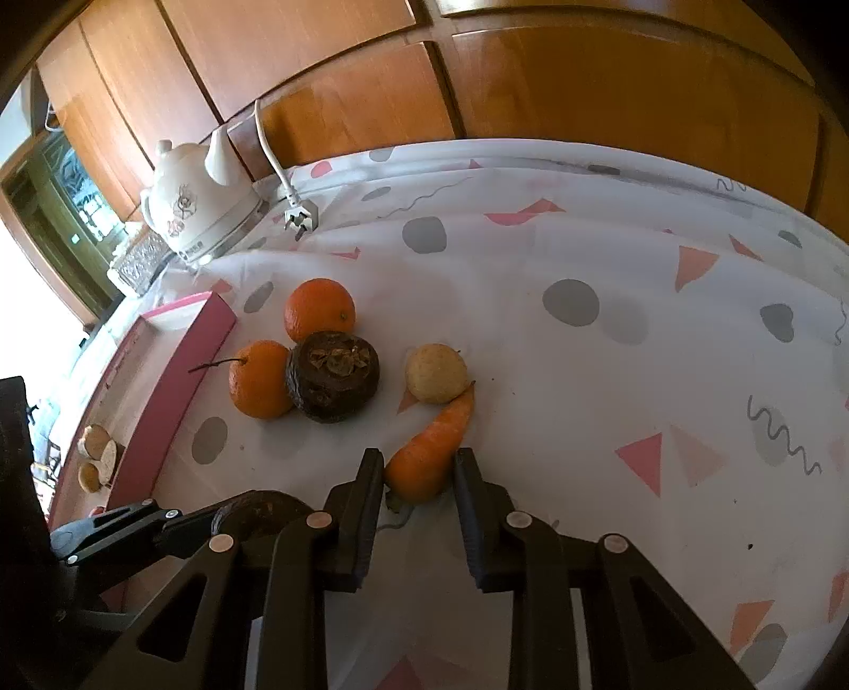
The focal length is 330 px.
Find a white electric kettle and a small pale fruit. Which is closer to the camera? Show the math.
White electric kettle: at (201, 192), depth ≈ 29.1 cm
Small pale fruit: at (438, 377), depth ≈ 12.9 cm
Compare the depths: 12.9 < 29.1
Closer: small pale fruit
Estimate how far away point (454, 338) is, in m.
0.159
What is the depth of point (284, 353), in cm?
15.2
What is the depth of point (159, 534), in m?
0.093
